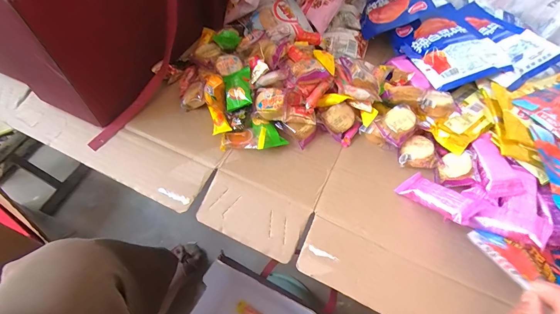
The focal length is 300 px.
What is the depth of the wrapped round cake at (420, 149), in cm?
40.9
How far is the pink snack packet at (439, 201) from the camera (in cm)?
36.5
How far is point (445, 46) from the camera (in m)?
0.463
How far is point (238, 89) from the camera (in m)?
0.409
